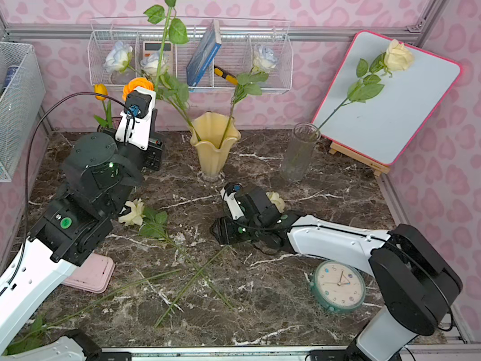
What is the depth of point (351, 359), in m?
0.66
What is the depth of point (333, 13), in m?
0.95
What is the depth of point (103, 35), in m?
0.95
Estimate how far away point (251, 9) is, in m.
0.94
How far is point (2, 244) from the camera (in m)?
0.99
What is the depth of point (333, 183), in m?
1.08
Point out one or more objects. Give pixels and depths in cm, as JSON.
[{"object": "blue white rose two", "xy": [264, 59], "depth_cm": 83.8}, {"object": "blue white rose one", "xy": [118, 59], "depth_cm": 80.6}, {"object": "yellow utility knife", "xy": [220, 72], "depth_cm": 99.9}, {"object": "blue book", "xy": [202, 58], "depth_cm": 91.1}, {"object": "pink framed whiteboard", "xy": [394, 127], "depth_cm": 96.7}, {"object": "wooden easel", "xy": [358, 159], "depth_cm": 110.4}]
